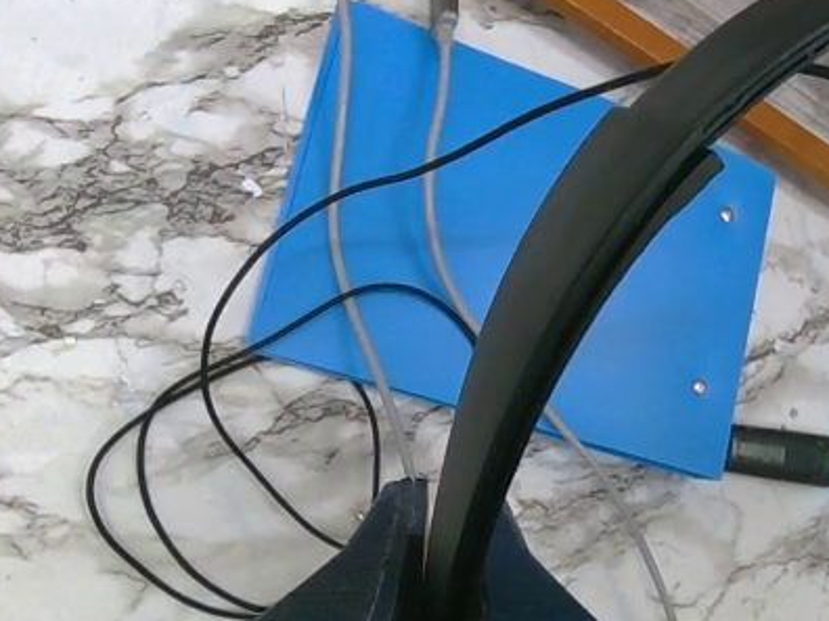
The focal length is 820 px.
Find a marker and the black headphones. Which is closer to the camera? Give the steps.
Marker: at (788, 456), depth ≈ 41.9 cm
Black headphones: at (643, 164), depth ≈ 8.2 cm
Comparison: 8.2 < 41.9
Closer: black headphones
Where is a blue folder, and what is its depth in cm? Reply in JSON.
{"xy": [650, 387], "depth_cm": 38.1}
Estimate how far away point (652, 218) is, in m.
0.079
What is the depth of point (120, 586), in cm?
29.9
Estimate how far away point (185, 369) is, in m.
0.314
